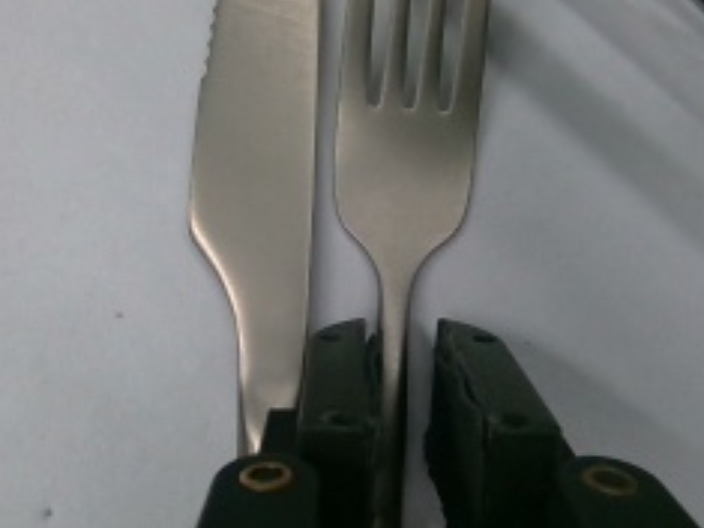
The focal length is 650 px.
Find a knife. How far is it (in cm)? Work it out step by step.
Pixel: (259, 91)
Opposite edges: (189, 206), (309, 211)
Apparent size = √((309 - 189)² + (211 - 206)²) = 120 px
True size ≈ 2.0 cm
Depth = focal length × true size / apparent size = 650 × 2.0 / 120 = 10.8 cm
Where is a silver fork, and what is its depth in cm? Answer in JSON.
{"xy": [402, 136], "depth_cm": 10.9}
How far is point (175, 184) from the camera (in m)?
0.111
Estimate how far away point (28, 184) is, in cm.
11.2
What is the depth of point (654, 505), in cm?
6.2
